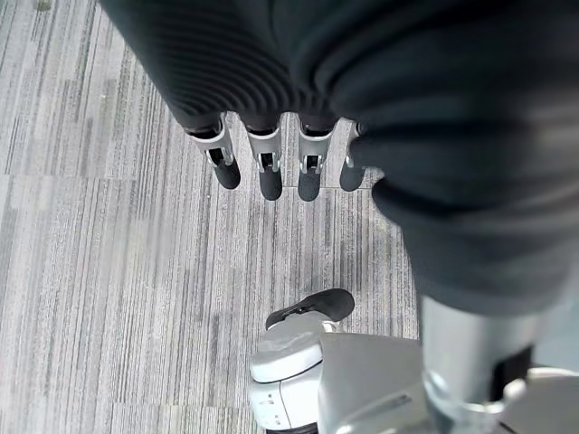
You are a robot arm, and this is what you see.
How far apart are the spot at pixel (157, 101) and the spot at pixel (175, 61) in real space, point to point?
approximately 66.1 cm
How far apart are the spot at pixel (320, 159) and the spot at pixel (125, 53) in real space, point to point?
approximately 69.6 cm
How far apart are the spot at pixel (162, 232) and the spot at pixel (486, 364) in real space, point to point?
approximately 61.3 cm
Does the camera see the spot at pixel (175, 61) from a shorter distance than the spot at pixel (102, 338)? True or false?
true
